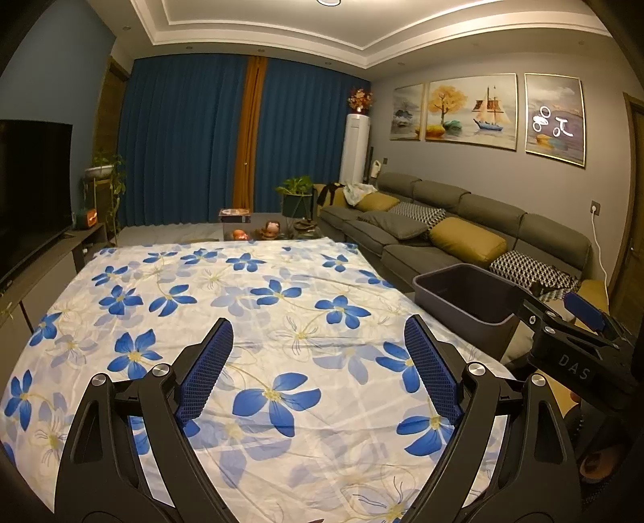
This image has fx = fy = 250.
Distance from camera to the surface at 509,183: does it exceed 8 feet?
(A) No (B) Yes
A
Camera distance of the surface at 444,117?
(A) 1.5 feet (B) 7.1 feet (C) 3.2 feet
B
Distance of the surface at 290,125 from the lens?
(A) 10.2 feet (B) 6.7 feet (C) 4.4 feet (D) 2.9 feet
A
